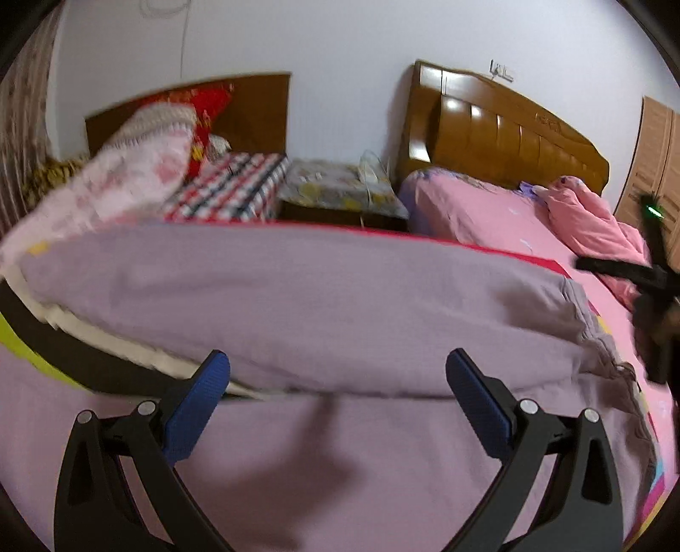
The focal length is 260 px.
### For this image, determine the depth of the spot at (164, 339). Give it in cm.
about 17.9 cm

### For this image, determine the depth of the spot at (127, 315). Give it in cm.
about 18.8 cm

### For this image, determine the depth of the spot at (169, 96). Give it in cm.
about 88.0 cm

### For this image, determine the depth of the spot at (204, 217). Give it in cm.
about 71.6 cm

